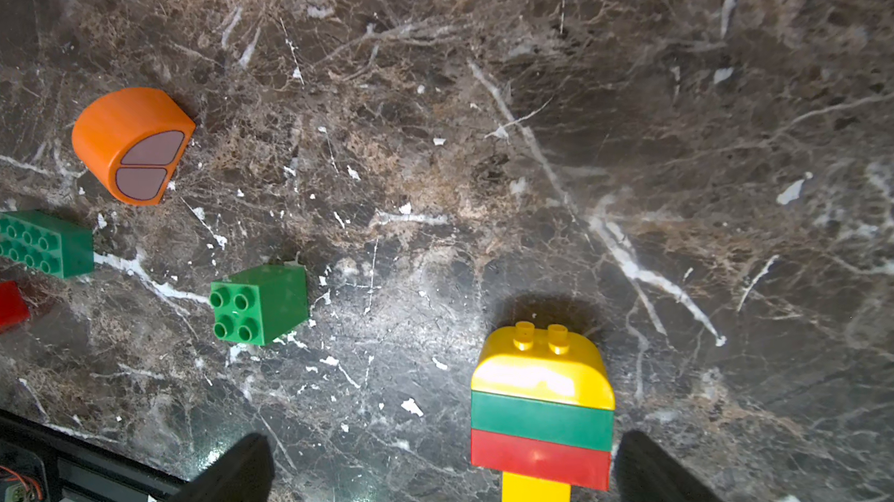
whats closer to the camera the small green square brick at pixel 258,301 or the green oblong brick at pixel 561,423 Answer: The green oblong brick.
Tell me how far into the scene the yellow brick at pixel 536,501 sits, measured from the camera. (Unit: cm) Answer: 17.4cm.
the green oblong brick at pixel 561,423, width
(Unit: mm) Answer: 18mm.
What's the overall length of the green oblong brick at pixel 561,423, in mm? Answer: 63mm.
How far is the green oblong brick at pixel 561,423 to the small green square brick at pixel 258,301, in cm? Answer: 15.9cm.
